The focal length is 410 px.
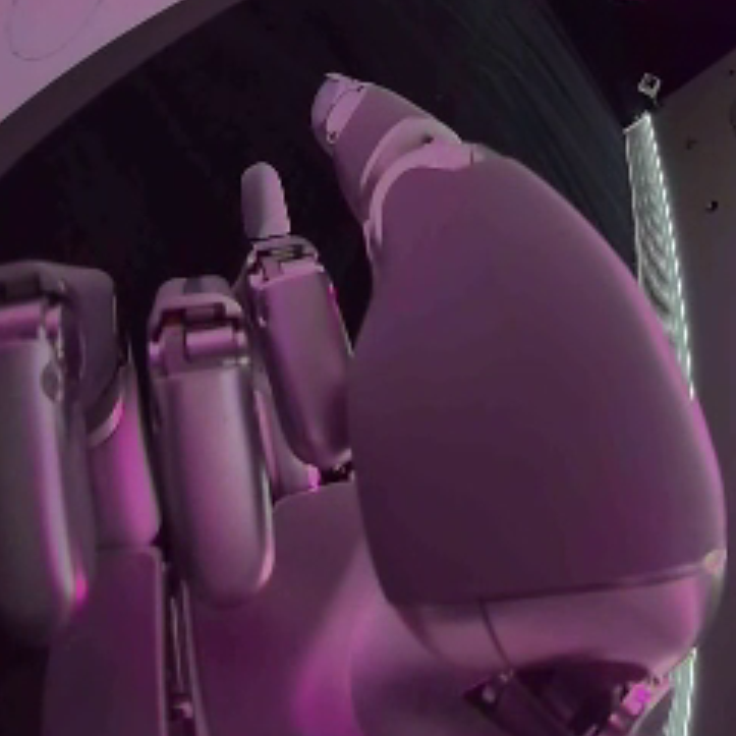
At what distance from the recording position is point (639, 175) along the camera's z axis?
2105 millimetres

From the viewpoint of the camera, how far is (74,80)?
220mm

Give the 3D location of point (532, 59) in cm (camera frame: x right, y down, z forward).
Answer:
(82.7, -119.0, 166.6)

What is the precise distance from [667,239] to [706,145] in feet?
1.974

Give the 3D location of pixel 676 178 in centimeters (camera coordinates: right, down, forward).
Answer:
(179.5, -77.7, 184.3)

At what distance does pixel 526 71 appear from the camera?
62.93 inches

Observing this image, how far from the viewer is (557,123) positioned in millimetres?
1679

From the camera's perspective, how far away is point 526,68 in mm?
1601

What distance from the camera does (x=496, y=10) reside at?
153.5 cm

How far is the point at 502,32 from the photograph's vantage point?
1.524 m

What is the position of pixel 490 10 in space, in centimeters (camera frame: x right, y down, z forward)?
(56.2, -127.8, 149.6)

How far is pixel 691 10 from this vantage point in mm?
1690

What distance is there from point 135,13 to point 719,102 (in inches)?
116.19

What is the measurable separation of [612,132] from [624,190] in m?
0.404

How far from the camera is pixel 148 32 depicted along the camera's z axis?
25.5cm

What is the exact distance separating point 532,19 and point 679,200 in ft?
3.872

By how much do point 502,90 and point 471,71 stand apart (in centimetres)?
19.0
